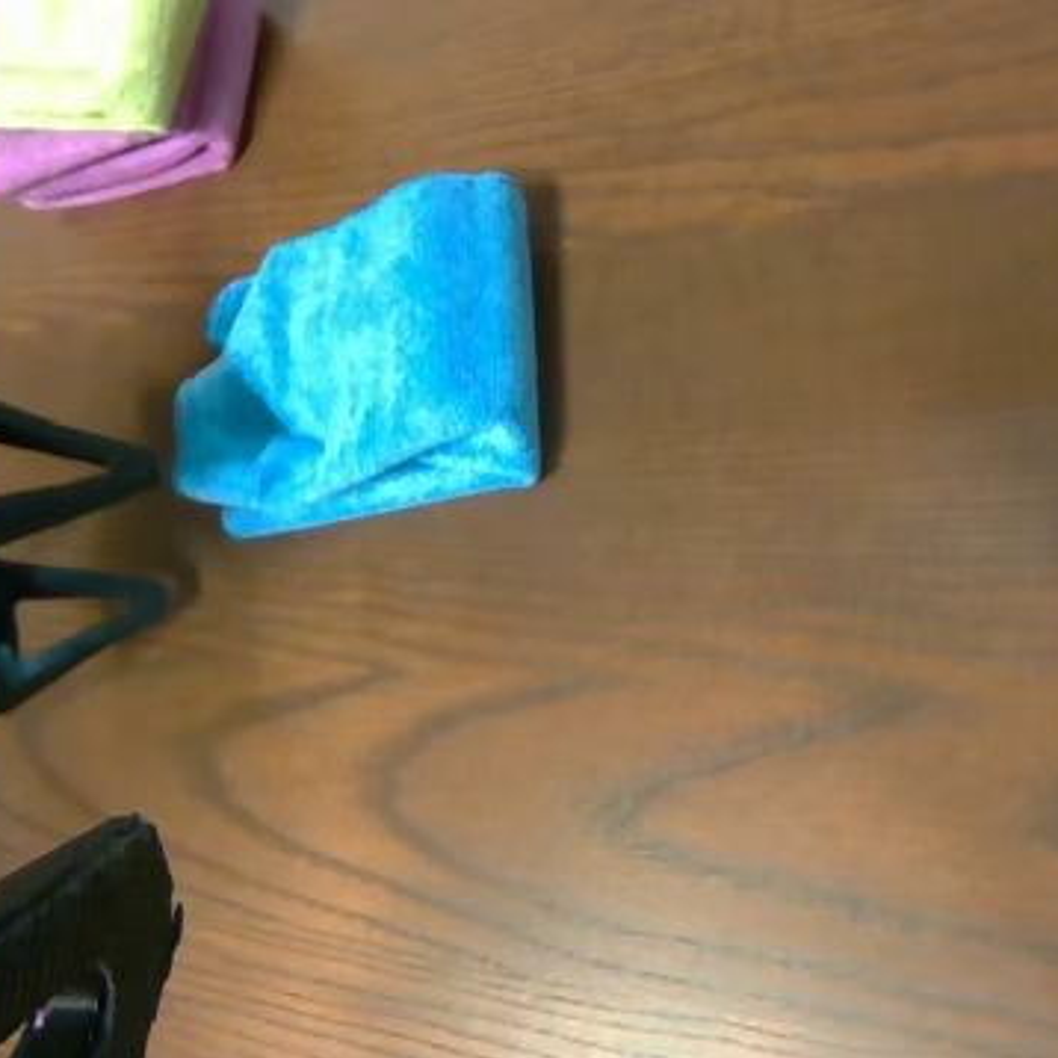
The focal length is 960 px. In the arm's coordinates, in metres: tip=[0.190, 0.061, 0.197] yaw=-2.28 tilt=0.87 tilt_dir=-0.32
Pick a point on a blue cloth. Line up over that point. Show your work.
Blue cloth: at (356, 415)
Where the gripper would land: (910, 886)
Offset right in the picture: about -0.184 m
Offset up in the picture: about 0.169 m
Picture right, in the arm's axes = (cos(yaw), sin(yaw)) = (cos(-2.28), sin(-2.28)) = (-0.651, -0.759)
Picture up, in the arm's axes = (-sin(yaw), cos(yaw)) = (0.759, -0.651)
Move = offset right * picture right + offset up * picture up = -0.184 * (-0.651, -0.759) + 0.169 * (0.759, -0.651) = (0.248, 0.030) m
Target = tip + move = (0.190, 0.061) + (0.248, 0.030) = (0.438, 0.091) m
Length of the move = sqrt(0.248^2 + 0.030^2) = 0.250 m
Lined up to begin with (within 0.02 m)? 0.250 >= 0.02, so no
